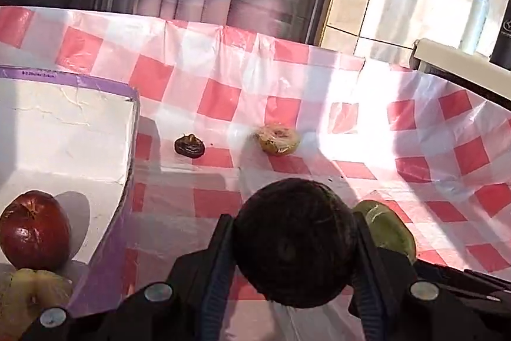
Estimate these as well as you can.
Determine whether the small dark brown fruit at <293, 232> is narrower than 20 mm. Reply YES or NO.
NO
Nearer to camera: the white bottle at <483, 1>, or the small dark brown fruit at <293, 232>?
small dark brown fruit
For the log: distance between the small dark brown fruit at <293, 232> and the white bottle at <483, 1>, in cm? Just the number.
91.2
